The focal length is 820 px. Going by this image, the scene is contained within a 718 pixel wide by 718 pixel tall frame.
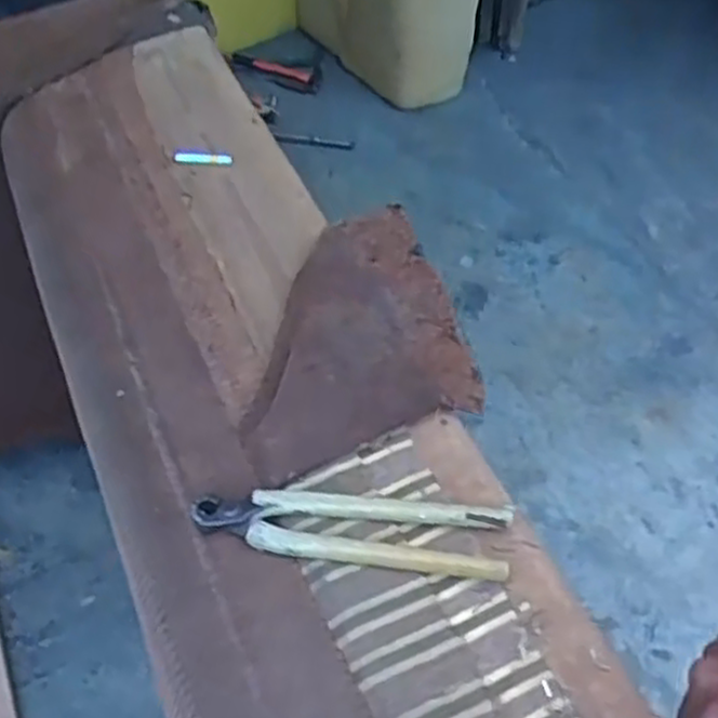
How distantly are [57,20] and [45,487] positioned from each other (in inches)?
33.08

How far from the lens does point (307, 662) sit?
0.539 metres

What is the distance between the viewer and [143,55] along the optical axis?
2.954 feet

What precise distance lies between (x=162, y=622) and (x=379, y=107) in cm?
160.9

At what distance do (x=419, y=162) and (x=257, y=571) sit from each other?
57.88 inches

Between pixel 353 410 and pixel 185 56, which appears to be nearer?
pixel 353 410

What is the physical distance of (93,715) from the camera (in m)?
1.262

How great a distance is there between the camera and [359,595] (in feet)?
1.845

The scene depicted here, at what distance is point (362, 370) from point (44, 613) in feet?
3.063

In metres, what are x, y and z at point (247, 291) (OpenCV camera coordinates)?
(-0.099, -0.060, 0.721)

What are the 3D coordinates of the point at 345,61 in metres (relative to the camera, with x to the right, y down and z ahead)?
(-0.034, -0.726, 1.991)

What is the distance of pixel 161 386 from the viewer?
0.666m

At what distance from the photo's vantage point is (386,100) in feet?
6.634

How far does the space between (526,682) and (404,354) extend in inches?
10.46

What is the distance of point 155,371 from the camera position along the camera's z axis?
676 mm

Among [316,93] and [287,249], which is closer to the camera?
[287,249]

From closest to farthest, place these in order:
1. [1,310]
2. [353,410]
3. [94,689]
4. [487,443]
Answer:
[353,410] → [1,310] → [94,689] → [487,443]

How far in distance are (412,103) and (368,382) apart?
1558 mm

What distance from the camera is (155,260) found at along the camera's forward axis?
744mm

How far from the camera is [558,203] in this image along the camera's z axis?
1.849m

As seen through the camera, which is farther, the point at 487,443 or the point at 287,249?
the point at 487,443

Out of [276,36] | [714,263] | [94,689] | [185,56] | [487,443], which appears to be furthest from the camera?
[276,36]

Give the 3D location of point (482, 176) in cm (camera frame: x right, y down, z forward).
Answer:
(28.0, -41.5, 188.2)
